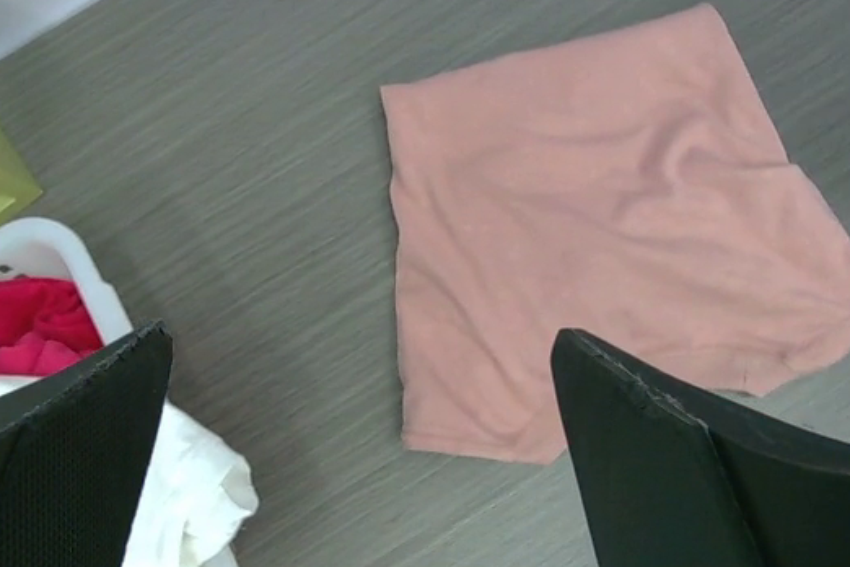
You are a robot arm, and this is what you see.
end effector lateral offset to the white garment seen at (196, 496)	left 3.3 inches
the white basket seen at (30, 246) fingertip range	11.3 inches
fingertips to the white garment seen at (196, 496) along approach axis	1.0 inches
